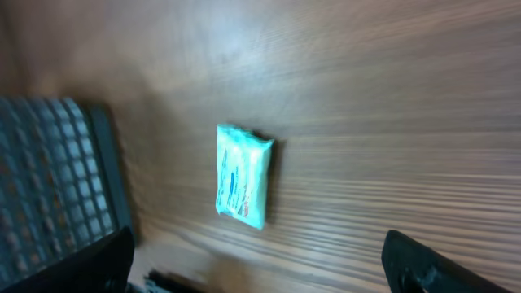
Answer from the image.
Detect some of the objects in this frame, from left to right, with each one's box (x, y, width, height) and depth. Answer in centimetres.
dark gray plastic basket: [0, 98, 130, 192], 43.2 cm
light blue packet: [216, 125, 58, 105], 31.5 cm

